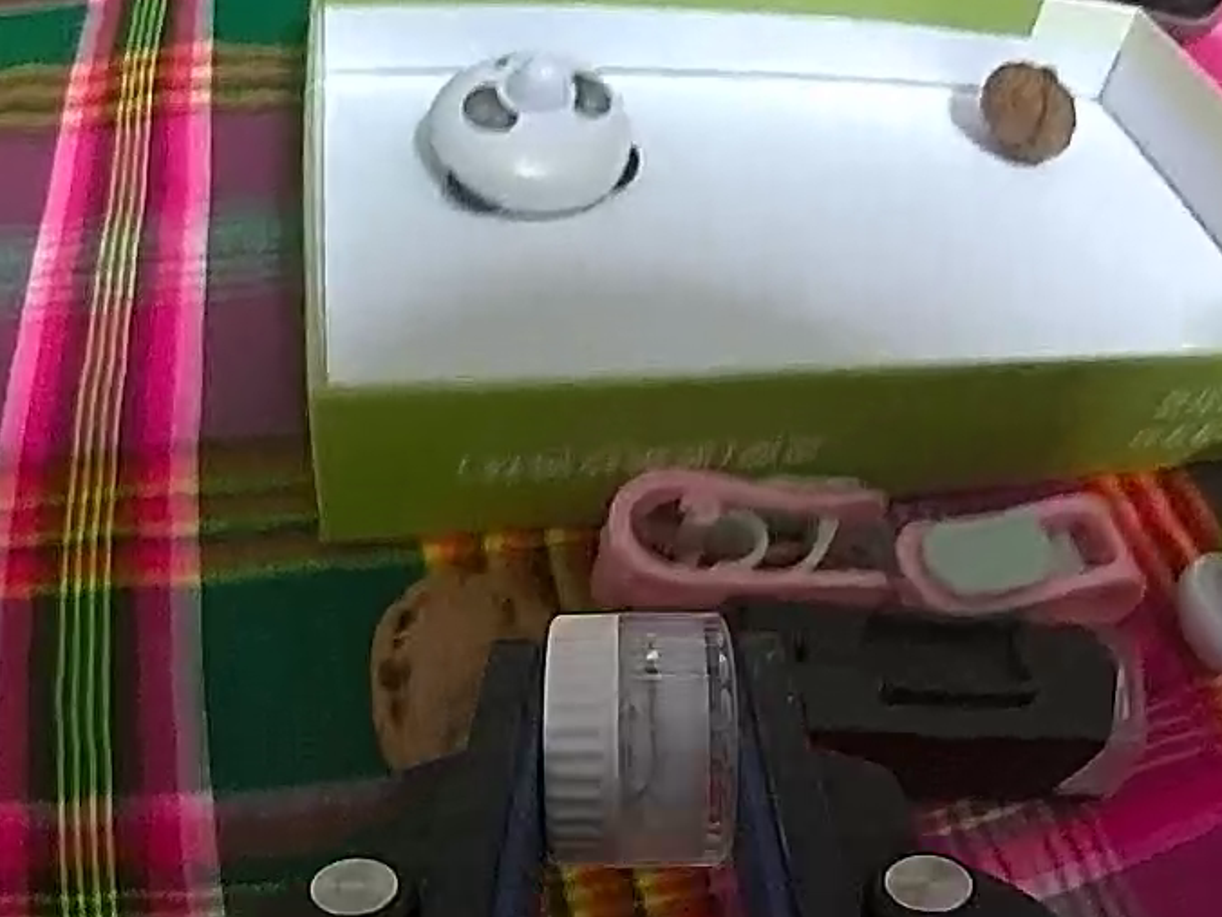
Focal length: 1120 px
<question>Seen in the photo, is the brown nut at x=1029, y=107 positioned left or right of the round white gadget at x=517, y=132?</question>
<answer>right</answer>
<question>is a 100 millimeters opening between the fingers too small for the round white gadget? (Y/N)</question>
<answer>N</answer>
